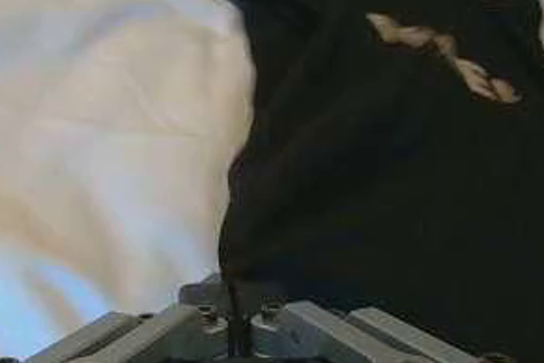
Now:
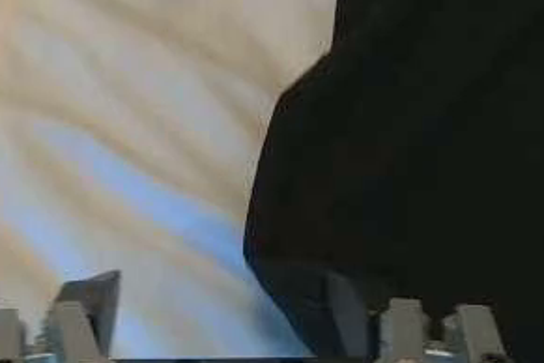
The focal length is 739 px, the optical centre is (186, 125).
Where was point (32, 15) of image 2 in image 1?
out of view
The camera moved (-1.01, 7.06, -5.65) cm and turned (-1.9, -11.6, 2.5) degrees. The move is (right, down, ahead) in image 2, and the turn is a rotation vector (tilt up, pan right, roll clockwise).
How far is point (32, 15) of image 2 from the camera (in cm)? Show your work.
Same point in image 1: out of view, so can't triangulate
Depth ≈ 37.7 cm
